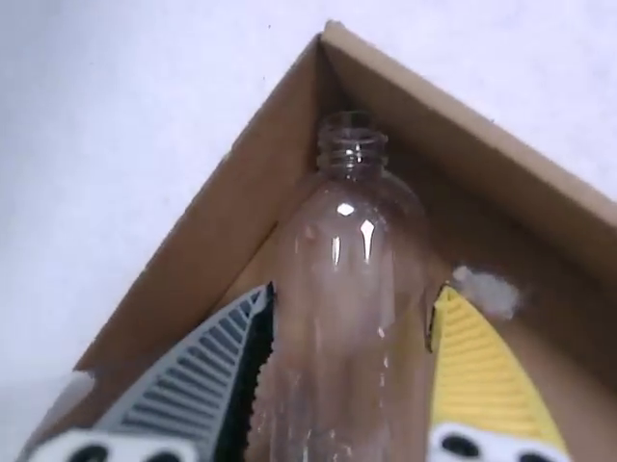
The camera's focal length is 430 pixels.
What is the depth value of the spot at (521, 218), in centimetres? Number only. 13.4
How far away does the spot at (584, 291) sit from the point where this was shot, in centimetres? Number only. 13.4
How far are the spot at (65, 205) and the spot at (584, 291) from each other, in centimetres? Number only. 20.3
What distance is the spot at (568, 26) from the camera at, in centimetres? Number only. 14.0
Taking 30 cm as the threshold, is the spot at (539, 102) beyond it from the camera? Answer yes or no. No
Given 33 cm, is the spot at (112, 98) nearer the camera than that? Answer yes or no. Yes
